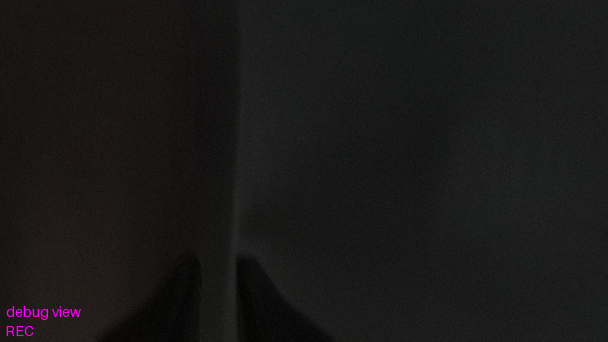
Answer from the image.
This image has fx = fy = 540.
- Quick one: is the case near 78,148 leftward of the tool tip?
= yes
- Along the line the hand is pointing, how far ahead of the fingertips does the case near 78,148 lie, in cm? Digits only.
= 3.1
